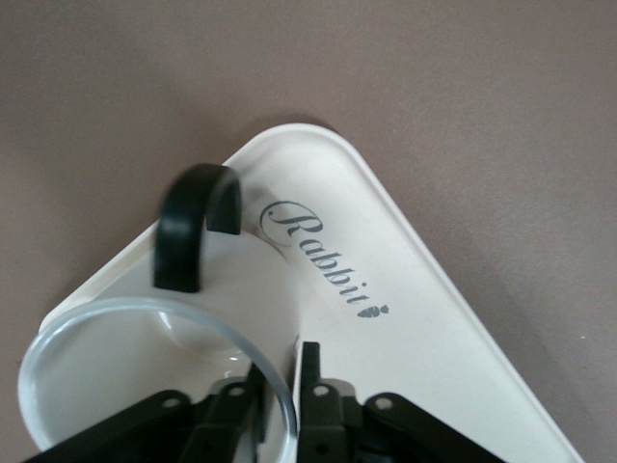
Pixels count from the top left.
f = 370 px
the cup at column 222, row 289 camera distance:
13.0 cm
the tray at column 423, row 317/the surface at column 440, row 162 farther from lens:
the tray at column 423, row 317
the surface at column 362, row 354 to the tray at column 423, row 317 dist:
4.1 cm
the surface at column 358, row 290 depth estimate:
20.1 cm
